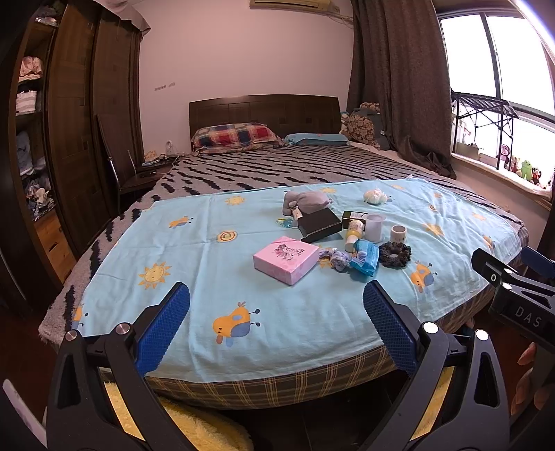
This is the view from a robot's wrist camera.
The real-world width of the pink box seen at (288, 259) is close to 7.9 cm.
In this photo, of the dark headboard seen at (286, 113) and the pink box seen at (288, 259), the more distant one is the dark headboard.
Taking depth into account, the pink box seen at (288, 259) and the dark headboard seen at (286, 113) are 189.9 cm apart.
